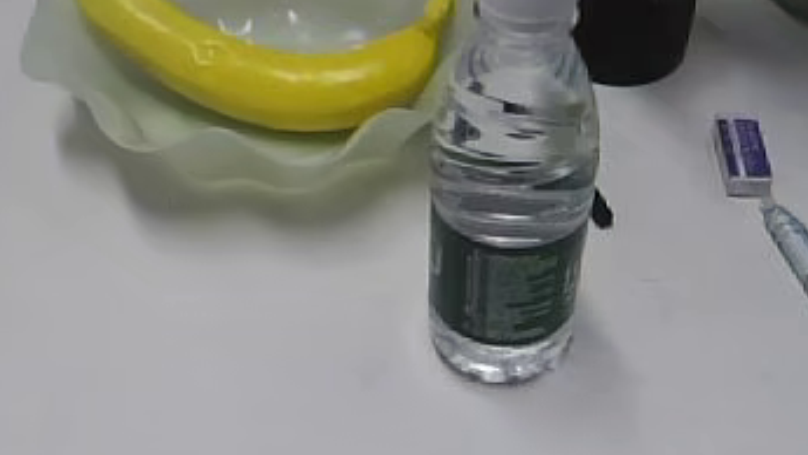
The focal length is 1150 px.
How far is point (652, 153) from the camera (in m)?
0.555
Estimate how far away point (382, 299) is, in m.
0.481
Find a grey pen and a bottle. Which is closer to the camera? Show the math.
Grey pen: at (806, 261), depth ≈ 49.6 cm
Bottle: at (516, 125), depth ≈ 35.6 cm
Compare the depths: 35.6 < 49.6
Closer to the camera: bottle
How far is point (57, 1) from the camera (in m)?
0.539
